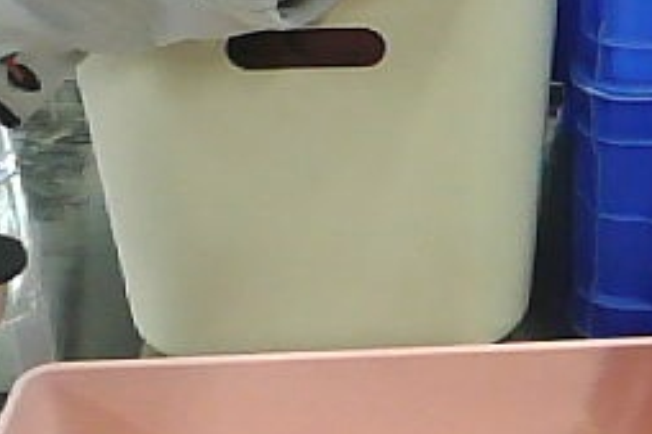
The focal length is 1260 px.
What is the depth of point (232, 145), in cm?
63.6
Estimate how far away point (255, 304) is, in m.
0.68
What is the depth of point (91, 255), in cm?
82.5
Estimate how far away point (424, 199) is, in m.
0.66
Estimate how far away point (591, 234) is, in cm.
71.5
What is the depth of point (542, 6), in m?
0.63
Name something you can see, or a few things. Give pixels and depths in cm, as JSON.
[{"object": "cream plastic basket", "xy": [360, 170], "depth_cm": 65.0}]
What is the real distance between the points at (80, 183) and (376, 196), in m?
0.34
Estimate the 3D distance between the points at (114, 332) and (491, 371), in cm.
29.3
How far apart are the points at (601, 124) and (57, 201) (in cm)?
43.4
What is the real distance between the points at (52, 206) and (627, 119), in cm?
44.4
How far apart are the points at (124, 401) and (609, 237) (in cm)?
27.1
